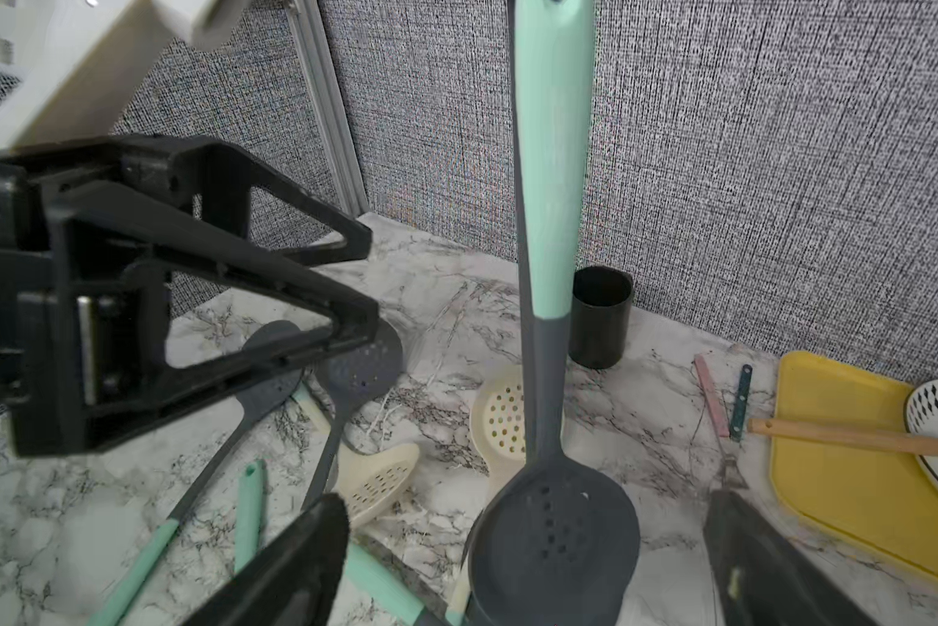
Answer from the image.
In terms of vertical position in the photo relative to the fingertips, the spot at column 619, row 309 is further up.
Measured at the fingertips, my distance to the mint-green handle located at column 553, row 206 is 8.4 cm.
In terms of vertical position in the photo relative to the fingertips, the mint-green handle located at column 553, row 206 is further up.
